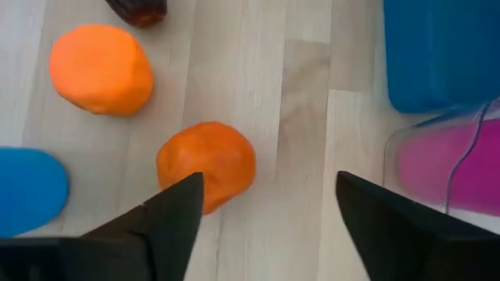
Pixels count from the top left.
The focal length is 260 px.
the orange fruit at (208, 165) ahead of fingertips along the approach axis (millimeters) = 60
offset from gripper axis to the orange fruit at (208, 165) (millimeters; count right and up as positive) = (-38, -22)
